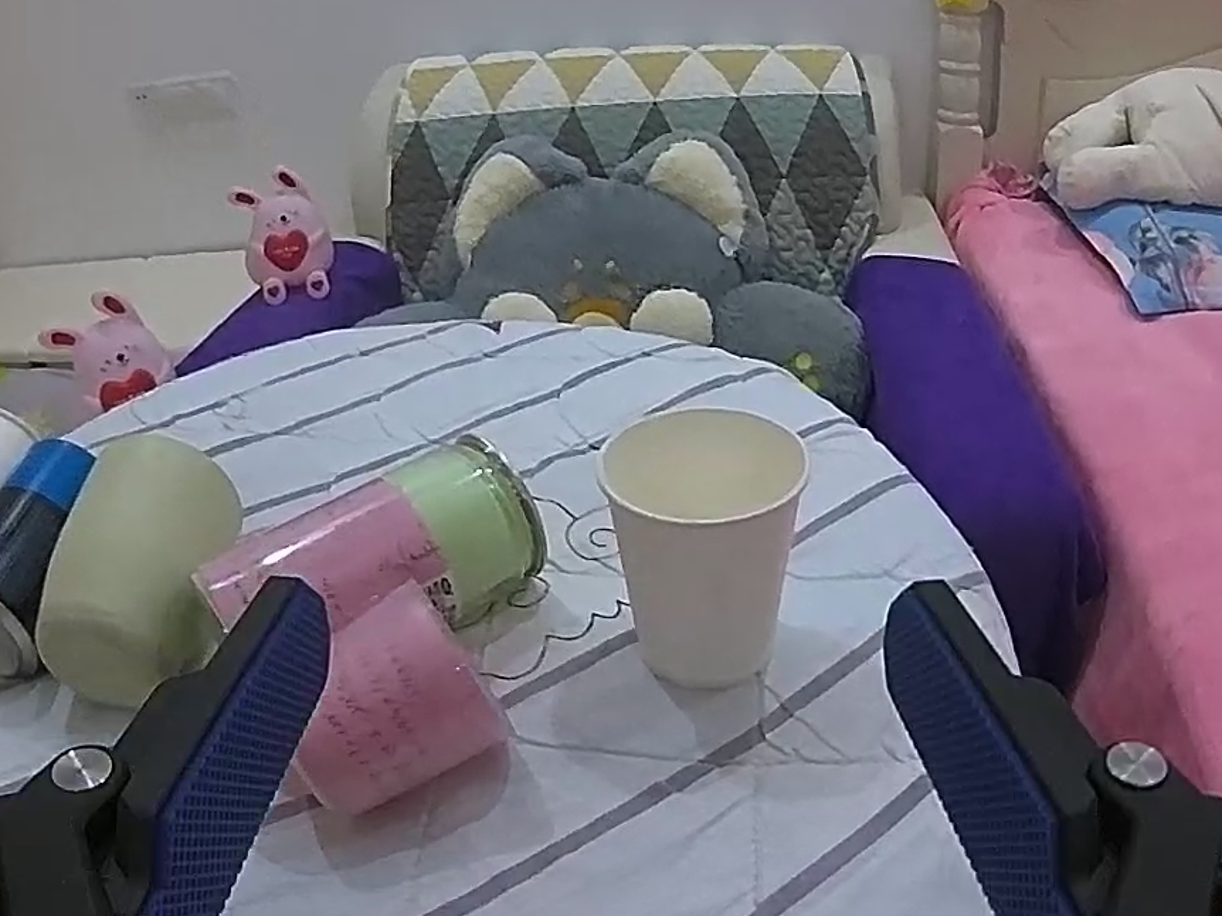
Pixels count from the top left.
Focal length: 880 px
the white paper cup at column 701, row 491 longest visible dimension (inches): 4.0
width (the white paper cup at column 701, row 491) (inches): 2.3
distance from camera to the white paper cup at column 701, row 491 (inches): 12.4
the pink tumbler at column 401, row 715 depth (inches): 9.8
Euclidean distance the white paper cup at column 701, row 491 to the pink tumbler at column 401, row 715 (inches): 5.2
